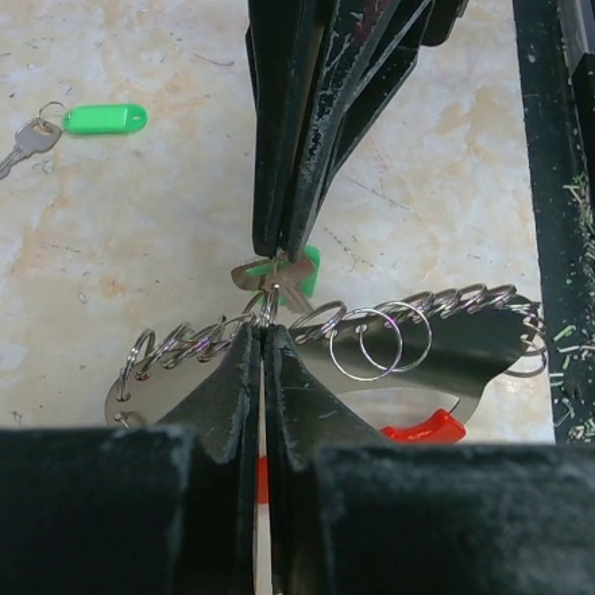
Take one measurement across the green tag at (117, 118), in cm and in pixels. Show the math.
Real span ≈ 4.9 cm
Endpoints: (64, 118), (147, 118)
Span in the image = 147 − 64 = 83 px
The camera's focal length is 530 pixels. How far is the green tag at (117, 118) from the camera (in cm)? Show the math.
Distance = focal length × real span / span in the image = 530 × 4.9 / 83 = 31.3 cm
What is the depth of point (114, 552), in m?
0.030
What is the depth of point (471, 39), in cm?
33.8
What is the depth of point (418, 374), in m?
0.167
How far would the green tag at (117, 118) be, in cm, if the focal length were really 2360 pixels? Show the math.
Distance = focal length × real span / span in the image = 2360 × 4.9 / 83 = 139.3 cm
